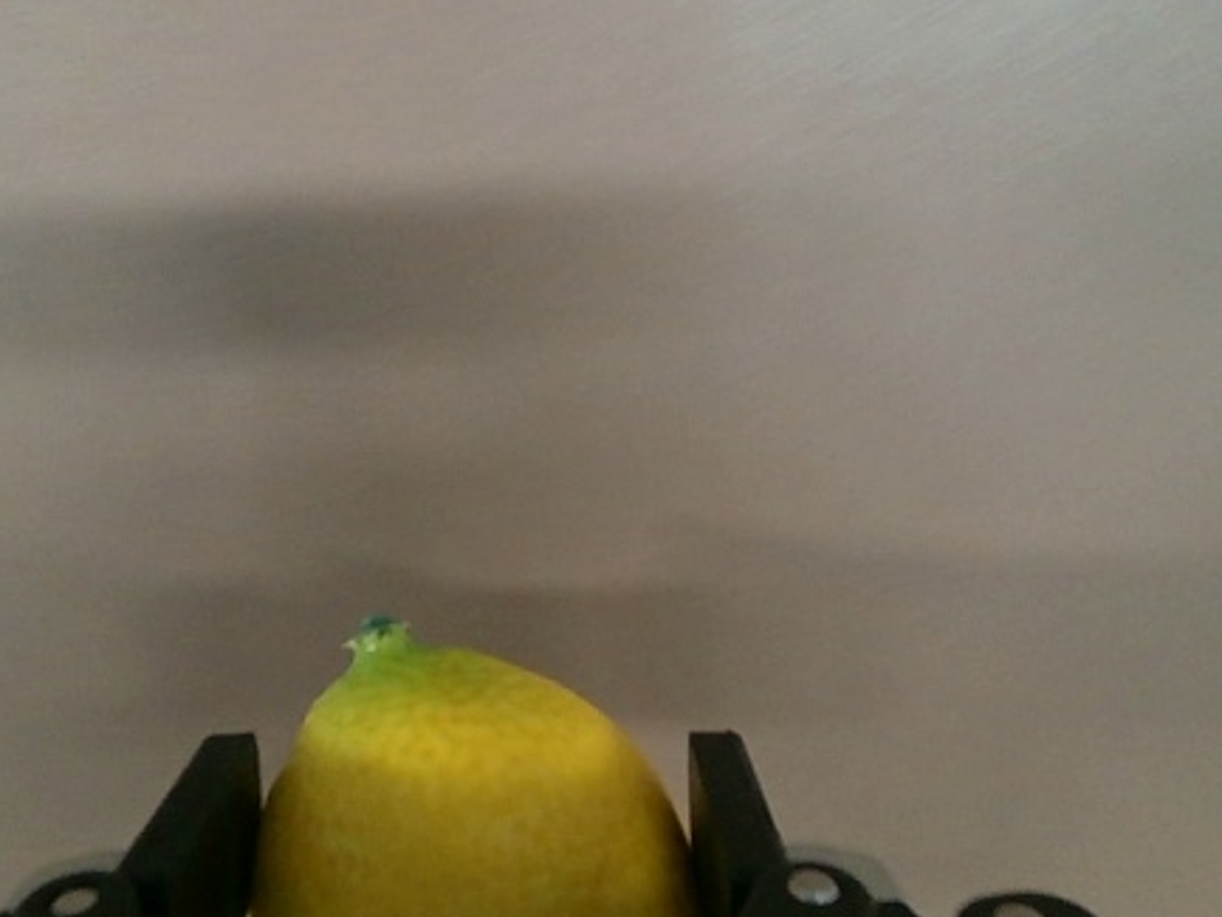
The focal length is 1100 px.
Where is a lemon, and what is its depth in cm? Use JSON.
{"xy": [472, 859], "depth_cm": 13.1}
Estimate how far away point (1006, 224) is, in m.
0.189
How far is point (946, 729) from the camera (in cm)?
21.1
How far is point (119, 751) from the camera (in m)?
0.231
